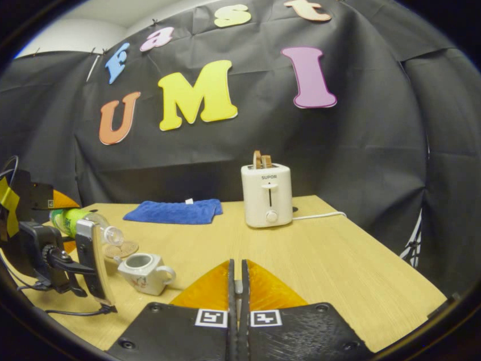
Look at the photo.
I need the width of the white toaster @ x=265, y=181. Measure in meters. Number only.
0.120

